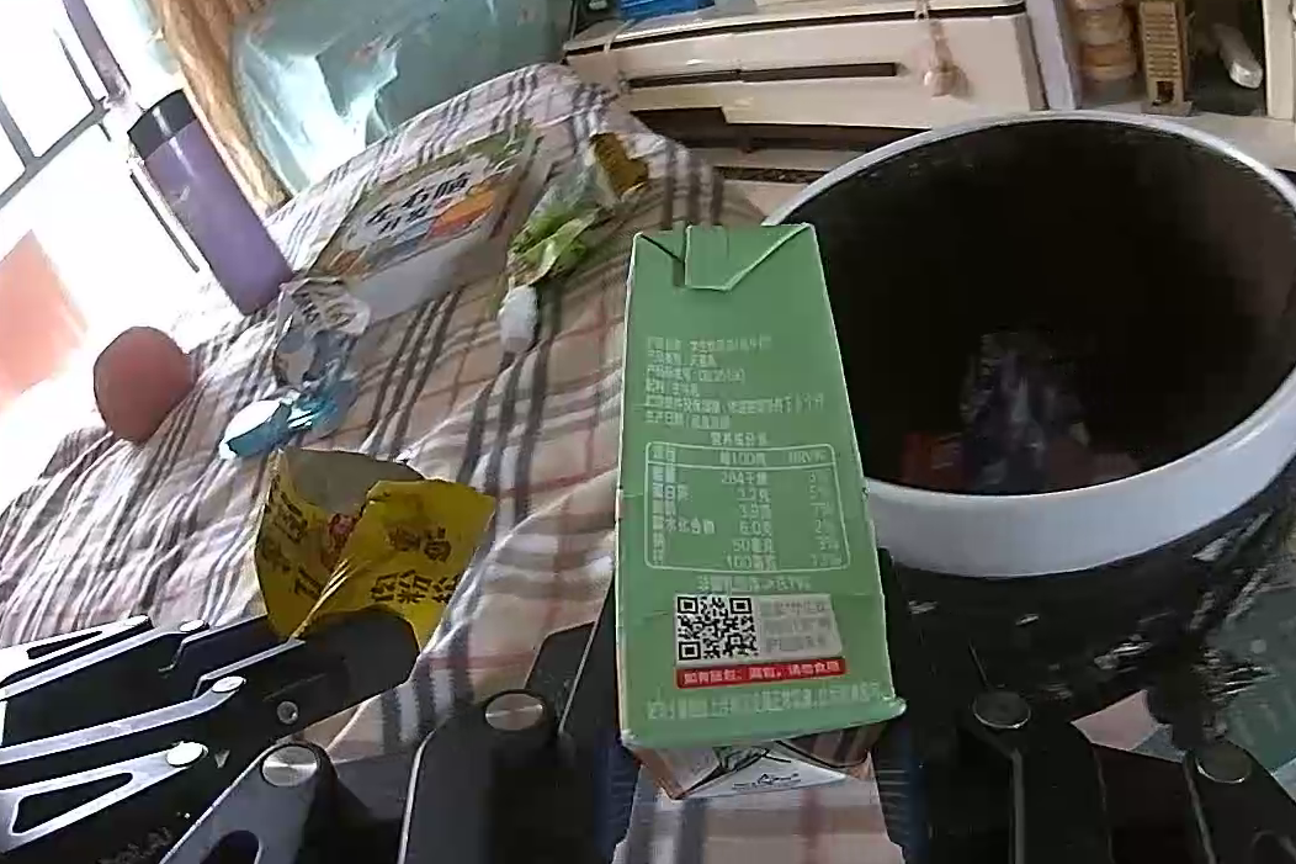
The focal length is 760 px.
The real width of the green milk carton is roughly 32 mm.
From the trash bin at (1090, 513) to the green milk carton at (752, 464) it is 90 mm.
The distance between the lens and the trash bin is 149 mm.
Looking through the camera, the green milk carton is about 99 mm away.
